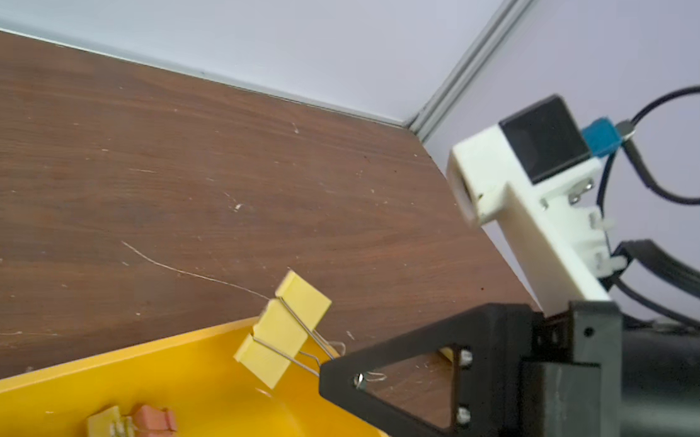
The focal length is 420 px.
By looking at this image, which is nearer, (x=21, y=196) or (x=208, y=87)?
(x=21, y=196)

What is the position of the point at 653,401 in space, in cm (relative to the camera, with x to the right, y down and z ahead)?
(10.1, 5.8, 14.8)

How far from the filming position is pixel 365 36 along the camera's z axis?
635 mm

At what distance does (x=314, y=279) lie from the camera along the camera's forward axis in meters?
0.407

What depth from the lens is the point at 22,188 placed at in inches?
11.51

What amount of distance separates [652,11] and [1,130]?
0.719 m

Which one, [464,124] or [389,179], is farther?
[464,124]

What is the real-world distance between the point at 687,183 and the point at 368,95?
16.55 inches

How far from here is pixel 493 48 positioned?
742mm

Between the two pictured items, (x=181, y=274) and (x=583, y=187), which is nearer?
(x=583, y=187)

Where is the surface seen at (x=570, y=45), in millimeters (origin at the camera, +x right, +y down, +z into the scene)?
(293, -211, 677)

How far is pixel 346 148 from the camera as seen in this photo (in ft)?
2.017

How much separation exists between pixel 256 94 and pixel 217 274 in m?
0.297

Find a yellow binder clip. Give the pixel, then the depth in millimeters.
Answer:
[283,329], 212 millimeters

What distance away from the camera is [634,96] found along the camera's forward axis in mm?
626

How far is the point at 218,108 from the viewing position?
504mm

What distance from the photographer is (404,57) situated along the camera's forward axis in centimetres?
70.0

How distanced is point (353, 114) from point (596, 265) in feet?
1.851
